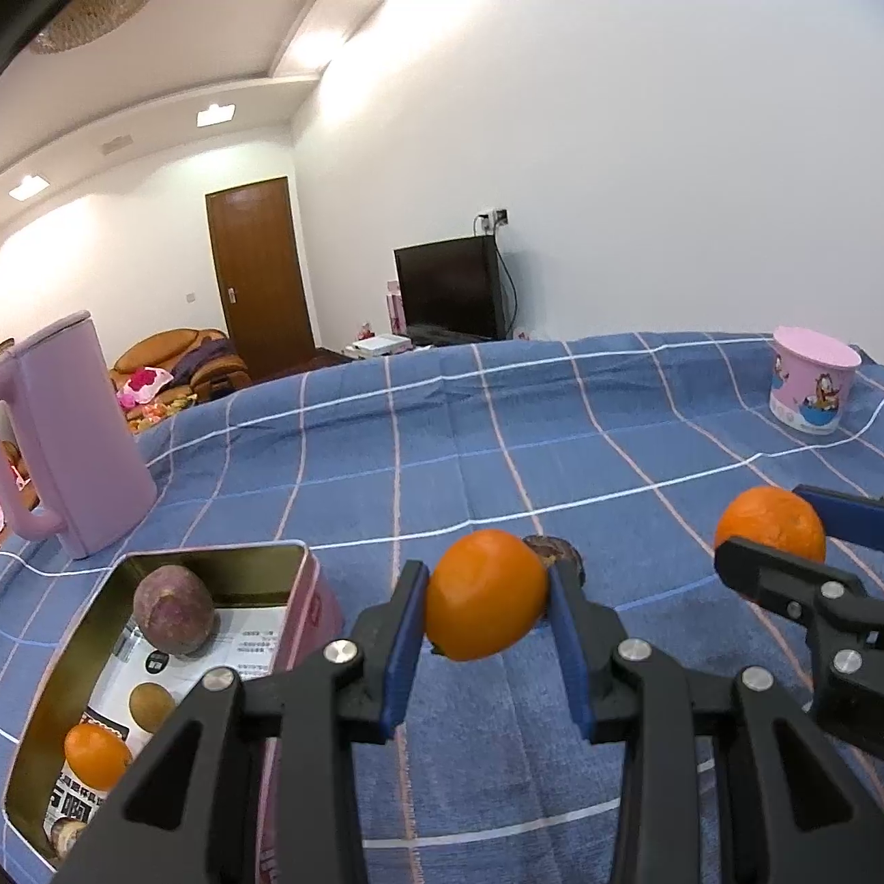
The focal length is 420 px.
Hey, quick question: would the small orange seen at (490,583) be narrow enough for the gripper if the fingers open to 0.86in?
no
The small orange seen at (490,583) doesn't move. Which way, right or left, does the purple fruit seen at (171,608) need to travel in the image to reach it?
right
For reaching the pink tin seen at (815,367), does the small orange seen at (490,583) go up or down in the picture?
up
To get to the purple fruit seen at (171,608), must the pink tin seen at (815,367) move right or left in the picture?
left
